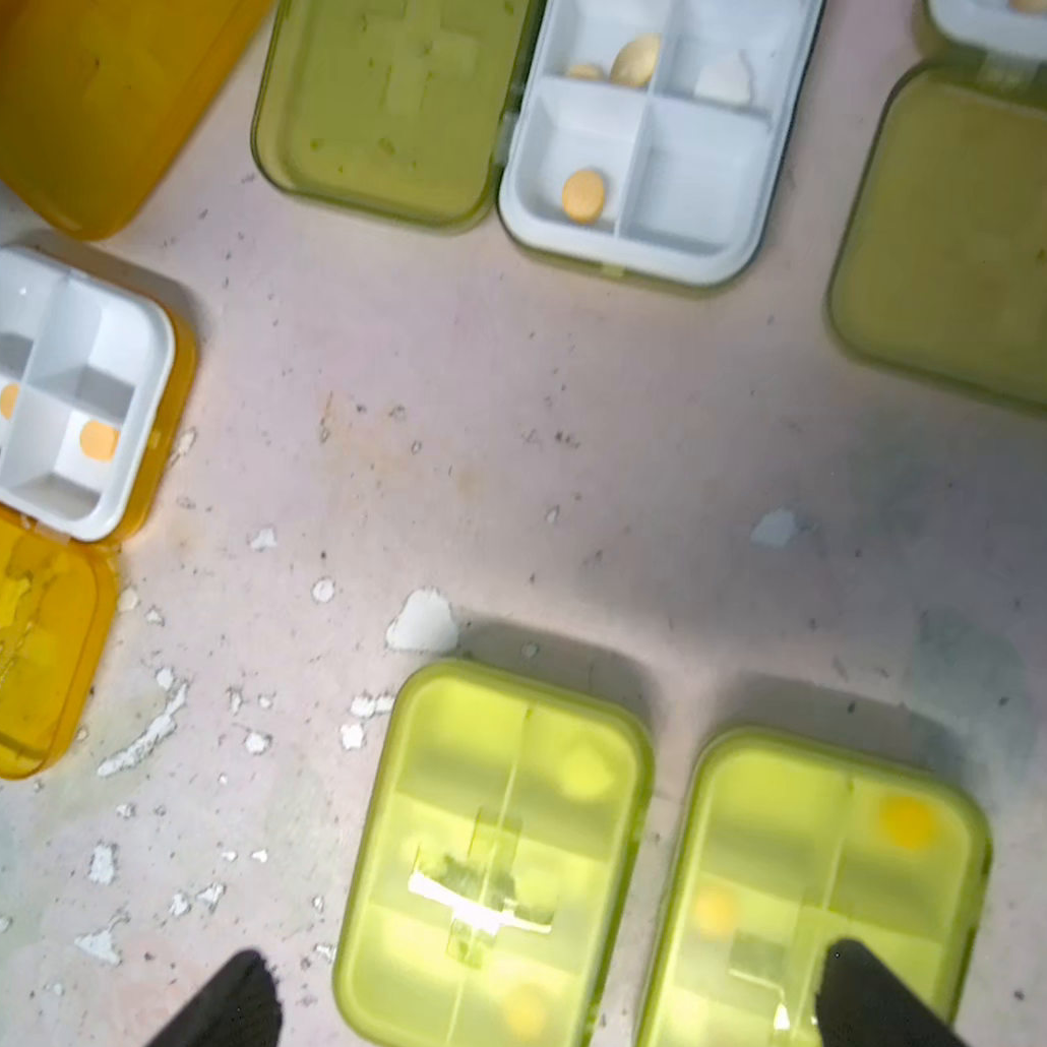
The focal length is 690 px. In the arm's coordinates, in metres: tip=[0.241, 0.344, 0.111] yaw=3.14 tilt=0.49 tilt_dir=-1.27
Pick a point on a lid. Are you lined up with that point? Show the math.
Lid: pixel (511, 792)
Spot straight below the gripper: (579, 795)
Gap right in the picture ~ -0.018 m
Gap up in the picture ~ 0.000 m
Picture right, in the arm's axes = (cos(yaw), sin(yaw)) = (cos(3.14), sin(3.14)) = (-1.000, 0.002)
Picture up, in the arm's axes = (-sin(yaw), cos(yaw)) = (-0.002, -1.000)
Move = gap right * picture right + gap up * picture up = -0.018 * (-1.000, 0.002) + 0.000 * (-0.002, -1.000) = (0.018, 0.000) m
Goal = tip + move = (0.241, 0.344) + (0.018, 0.000) = (0.259, 0.344) m
Length of the move = sqrt(0.018**2 + 0.000**2) = 0.018 m
Lined up (within 0.02 m)? 0.018 < 0.02, so yes
